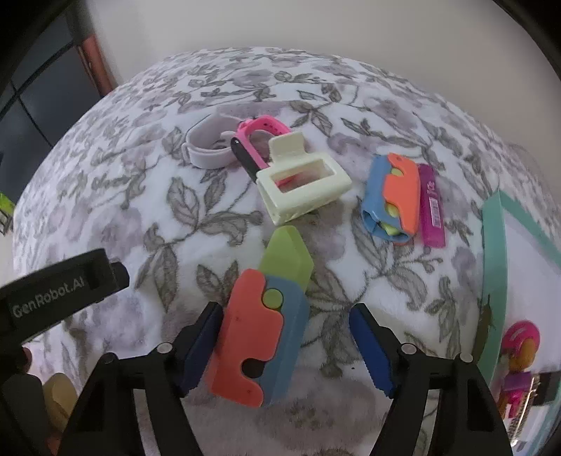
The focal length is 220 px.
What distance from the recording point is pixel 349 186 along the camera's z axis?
12.4 centimetres

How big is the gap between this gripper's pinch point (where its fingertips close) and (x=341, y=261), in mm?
45

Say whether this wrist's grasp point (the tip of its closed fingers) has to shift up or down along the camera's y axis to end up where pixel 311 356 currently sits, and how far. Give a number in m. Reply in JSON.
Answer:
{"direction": "down", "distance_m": 0.025}

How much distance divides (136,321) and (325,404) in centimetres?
13.3

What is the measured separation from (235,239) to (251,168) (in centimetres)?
5.1

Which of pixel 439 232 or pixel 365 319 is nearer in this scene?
pixel 365 319

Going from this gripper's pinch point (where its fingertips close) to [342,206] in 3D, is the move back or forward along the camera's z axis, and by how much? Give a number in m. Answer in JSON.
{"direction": "forward", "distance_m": 0.019}

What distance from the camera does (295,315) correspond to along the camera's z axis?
4.07 inches

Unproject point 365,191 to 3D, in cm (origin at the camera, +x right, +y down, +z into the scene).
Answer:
(5.7, -4.0, 14.2)

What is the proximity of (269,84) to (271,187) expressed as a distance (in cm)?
21.9

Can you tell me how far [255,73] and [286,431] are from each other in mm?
414

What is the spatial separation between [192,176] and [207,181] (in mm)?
18

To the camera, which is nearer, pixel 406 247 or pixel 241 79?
pixel 406 247

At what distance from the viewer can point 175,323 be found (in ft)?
0.39

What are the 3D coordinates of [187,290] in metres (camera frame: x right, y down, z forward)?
(-0.062, 0.028, 0.127)

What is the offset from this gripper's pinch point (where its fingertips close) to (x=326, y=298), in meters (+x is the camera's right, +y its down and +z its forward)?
(0.024, -0.006, -0.006)

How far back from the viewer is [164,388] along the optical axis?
51mm

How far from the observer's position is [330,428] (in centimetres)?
9.1

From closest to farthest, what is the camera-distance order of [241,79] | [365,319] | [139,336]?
[365,319] → [139,336] → [241,79]

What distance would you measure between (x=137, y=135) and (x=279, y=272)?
0.855 ft

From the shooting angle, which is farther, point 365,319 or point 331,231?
point 331,231

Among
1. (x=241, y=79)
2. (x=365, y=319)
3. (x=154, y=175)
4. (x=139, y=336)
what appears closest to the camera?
(x=365, y=319)

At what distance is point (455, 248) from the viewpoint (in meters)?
0.13

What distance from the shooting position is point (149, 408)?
1.62 inches

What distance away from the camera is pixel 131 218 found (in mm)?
151

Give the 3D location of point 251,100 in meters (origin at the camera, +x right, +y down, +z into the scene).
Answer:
(-0.039, -0.177, 0.215)

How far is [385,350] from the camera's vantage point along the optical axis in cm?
7.1
